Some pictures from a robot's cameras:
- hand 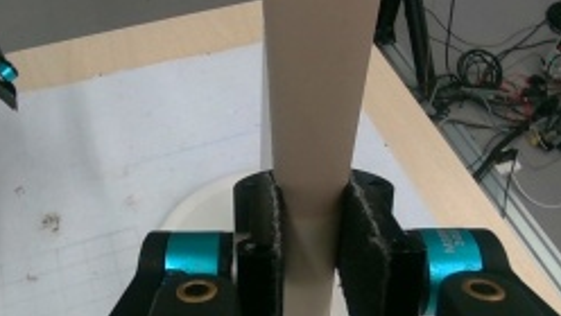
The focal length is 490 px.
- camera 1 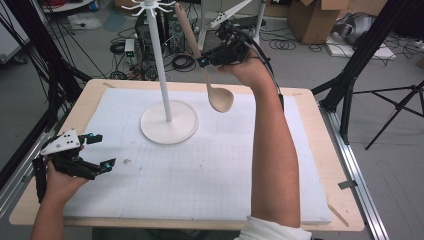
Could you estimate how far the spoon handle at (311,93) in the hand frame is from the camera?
Looks like 8.1 centimetres.

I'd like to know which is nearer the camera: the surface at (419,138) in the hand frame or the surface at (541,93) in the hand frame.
The nearer one is the surface at (419,138) in the hand frame.

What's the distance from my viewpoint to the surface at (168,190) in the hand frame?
Approximately 46.5 centimetres.

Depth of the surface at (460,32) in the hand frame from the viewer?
Close to 170.2 centimetres.

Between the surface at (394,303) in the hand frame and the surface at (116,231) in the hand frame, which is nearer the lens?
The surface at (394,303) in the hand frame, by the look of it.

